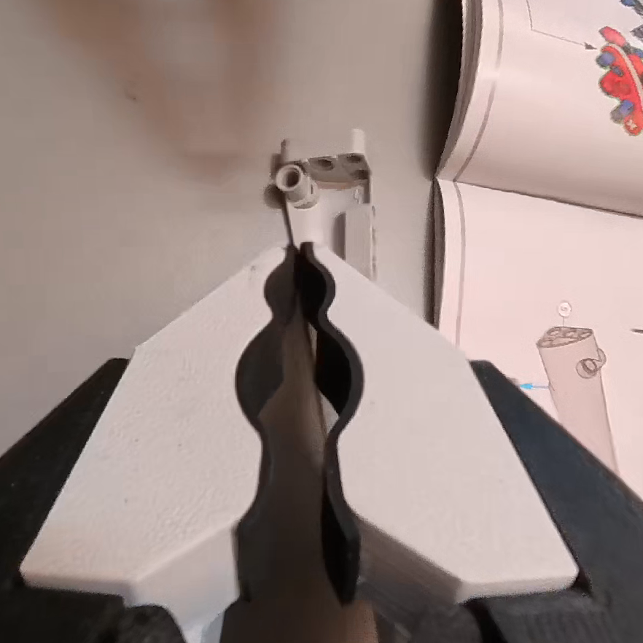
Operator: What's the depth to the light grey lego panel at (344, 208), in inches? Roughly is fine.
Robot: It's about 6 in away.
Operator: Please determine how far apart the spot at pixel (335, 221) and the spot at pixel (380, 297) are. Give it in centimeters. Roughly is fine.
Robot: 6 cm
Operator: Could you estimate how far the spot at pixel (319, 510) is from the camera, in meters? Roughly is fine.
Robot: Estimated at 0.14 m.
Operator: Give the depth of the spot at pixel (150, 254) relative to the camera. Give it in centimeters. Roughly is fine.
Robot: I'd estimate 15 cm.
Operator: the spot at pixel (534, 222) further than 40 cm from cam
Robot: Nope.
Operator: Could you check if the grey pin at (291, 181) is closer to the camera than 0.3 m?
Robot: Yep.
